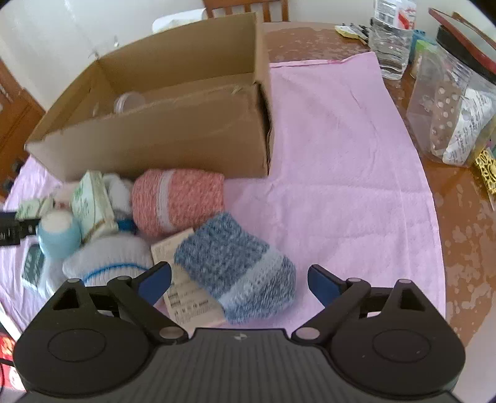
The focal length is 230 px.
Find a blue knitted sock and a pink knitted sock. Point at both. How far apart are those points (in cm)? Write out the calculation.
Blue knitted sock: at (236, 267), depth ≈ 13.5 cm
Pink knitted sock: at (177, 198), depth ≈ 18.3 cm
Offset in the image plane ≈ 6.5 cm
Depth offset = 18.3 − 13.5 = 4.8 cm
Distance = √(offset in the image plane² + depth offset²) = √(6.5² + 4.8²) = 8.1 cm
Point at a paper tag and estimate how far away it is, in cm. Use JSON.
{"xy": [183, 288], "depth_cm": 15.8}
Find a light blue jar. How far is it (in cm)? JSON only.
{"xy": [59, 232], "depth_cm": 15.0}
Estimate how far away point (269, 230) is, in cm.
19.3
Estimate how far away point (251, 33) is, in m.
0.251
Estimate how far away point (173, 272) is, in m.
0.165
